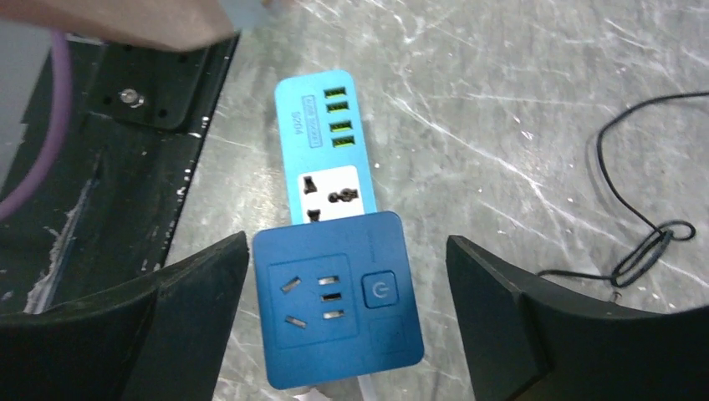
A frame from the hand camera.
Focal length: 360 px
Suppose you skip the strip near column 324, row 142 except when it is nearer the camera than the dark blue square socket adapter near column 335, row 297. Do you skip the strip near column 324, row 142?
Yes

After turning the picture upside down, would the dark blue square socket adapter near column 335, row 297 end up nearer the bottom edge than the strip near column 324, row 142?
No

